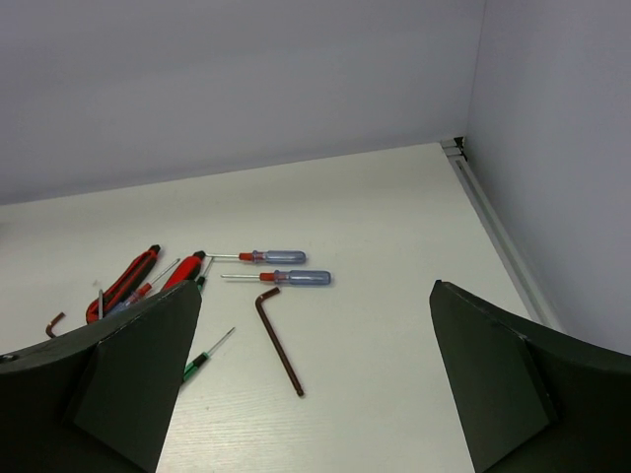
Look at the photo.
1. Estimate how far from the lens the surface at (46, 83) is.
Relative to the camera, the surface at (46, 83) sits at a depth of 658 mm.
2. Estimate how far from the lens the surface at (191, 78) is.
Relative to the camera, the surface at (191, 78) sits at a depth of 666 mm.
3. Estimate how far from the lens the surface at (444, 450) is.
Relative to the camera, the surface at (444, 450) sits at a depth of 383 mm.
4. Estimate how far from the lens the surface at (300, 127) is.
Relative to the camera, the surface at (300, 127) sits at a depth of 743 mm.
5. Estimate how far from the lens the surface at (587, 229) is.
Relative to the camera, the surface at (587, 229) sits at a depth of 426 mm.
